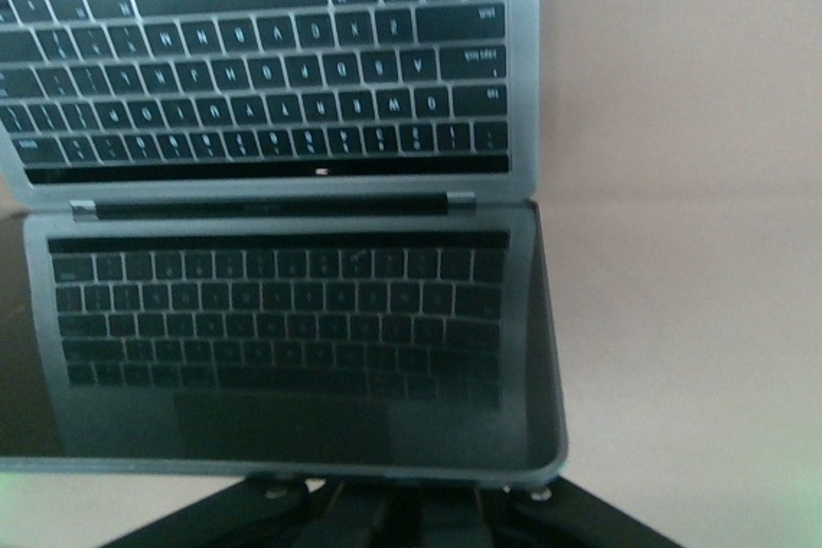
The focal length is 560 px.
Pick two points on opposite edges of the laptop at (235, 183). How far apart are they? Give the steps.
Actual size ~ 30.0 cm
Edges: (9, 183), (535, 183)
Size in the image = 535 - 9 = 526 px
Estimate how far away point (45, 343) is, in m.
0.201
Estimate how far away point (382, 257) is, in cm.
25.6
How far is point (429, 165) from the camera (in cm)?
29.2
